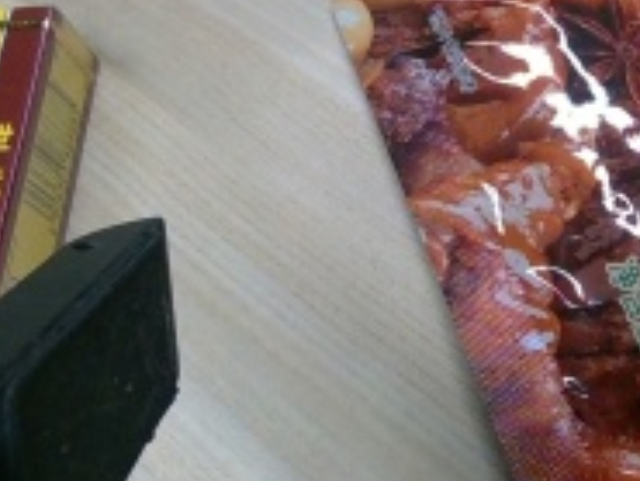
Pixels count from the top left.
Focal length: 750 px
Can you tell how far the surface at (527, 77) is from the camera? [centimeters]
16.8 cm.
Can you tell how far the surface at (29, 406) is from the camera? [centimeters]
6.8 cm.
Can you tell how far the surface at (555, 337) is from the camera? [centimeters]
14.9 cm.
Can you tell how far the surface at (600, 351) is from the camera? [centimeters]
14.5 cm.
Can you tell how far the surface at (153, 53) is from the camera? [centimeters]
20.2 cm.
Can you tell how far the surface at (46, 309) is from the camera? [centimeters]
7.6 cm.
